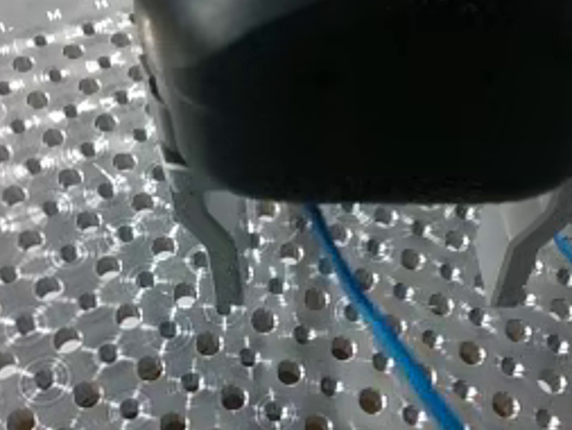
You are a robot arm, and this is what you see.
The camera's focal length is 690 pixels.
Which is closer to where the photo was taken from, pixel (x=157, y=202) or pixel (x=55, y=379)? Pixel (x=55, y=379) is nearer the lens.
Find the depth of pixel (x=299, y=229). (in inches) Around 10.0 inches.
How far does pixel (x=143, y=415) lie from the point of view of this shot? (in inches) About 8.4 inches from the camera.
